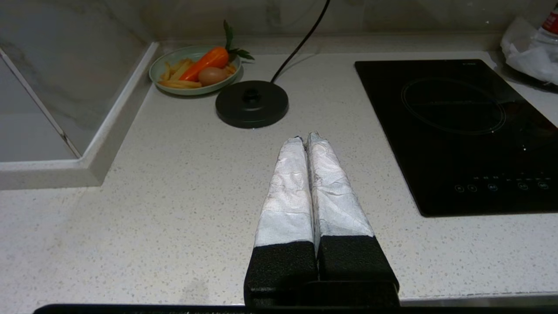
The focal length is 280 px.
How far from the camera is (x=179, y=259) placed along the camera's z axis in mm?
336

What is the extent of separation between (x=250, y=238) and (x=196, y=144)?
0.198m

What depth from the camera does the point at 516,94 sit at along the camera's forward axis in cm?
56.1

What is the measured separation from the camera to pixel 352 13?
650mm

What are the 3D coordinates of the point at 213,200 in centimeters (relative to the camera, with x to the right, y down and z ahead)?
(-9.0, 5.6, 39.3)

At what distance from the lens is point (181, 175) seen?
0.425m

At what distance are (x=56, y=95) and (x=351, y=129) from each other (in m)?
0.431

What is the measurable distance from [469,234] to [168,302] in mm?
368

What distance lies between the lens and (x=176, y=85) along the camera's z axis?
0.556 meters

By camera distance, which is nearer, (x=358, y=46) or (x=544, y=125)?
(x=544, y=125)

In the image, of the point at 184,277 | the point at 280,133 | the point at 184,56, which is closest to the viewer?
the point at 184,277

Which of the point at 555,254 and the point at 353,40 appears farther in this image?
the point at 353,40

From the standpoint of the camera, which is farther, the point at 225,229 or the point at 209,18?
the point at 209,18

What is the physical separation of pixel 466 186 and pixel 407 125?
0.465 feet

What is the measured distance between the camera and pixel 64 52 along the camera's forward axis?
36.7 centimetres

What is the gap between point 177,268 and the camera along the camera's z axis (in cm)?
32.9

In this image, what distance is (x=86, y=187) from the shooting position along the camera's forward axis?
411 mm

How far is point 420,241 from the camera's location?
1.143 feet

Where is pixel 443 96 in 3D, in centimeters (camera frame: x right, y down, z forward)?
(32.6, -12.7, 55.6)

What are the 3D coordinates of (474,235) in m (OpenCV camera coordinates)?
(0.246, 0.094, 0.353)

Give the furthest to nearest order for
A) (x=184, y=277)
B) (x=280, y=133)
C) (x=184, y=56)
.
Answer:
(x=184, y=56) > (x=280, y=133) > (x=184, y=277)

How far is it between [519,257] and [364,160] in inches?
8.69

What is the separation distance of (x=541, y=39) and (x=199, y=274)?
2.629 feet
